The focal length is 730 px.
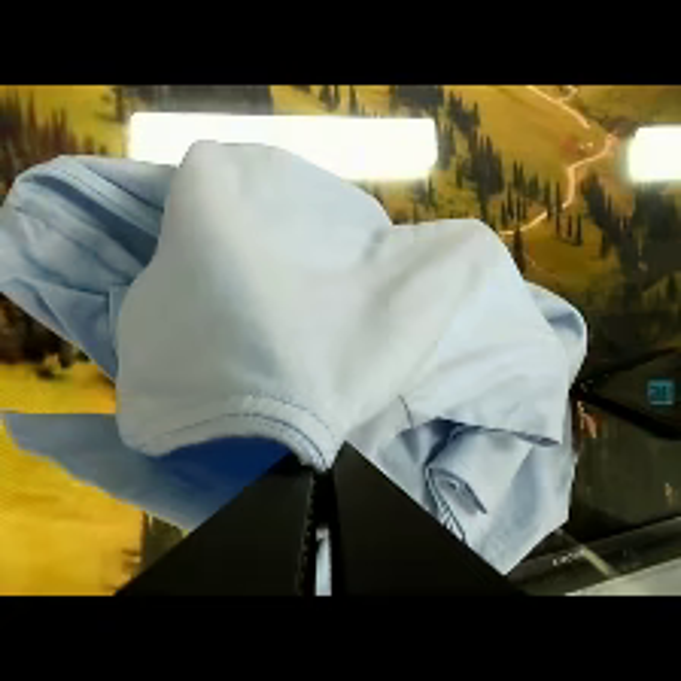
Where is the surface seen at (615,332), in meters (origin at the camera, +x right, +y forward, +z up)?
(0.215, 0.528, 0.014)

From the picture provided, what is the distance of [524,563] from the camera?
51.7cm

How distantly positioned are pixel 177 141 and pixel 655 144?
0.34m

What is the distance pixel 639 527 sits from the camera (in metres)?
0.55

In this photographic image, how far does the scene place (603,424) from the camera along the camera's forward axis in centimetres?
53.5

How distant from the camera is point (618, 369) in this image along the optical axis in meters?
0.53

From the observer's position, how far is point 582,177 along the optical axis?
504mm

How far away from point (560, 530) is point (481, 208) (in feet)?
0.78

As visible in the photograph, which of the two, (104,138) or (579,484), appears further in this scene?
(579,484)

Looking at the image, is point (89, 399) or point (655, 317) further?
point (655, 317)

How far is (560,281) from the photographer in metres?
0.51

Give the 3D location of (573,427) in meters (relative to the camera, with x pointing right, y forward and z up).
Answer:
(0.184, 0.526, -0.054)

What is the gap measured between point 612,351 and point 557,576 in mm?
167

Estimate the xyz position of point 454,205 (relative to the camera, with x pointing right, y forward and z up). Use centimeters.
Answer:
(8.7, 46.8, 9.4)

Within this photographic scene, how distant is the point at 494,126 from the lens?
1.554 feet

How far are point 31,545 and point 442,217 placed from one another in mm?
308

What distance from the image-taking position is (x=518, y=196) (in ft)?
1.59

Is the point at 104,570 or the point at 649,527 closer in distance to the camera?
the point at 104,570

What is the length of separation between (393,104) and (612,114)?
17.0 cm

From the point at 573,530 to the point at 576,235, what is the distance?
0.21 m

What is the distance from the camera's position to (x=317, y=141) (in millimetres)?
430
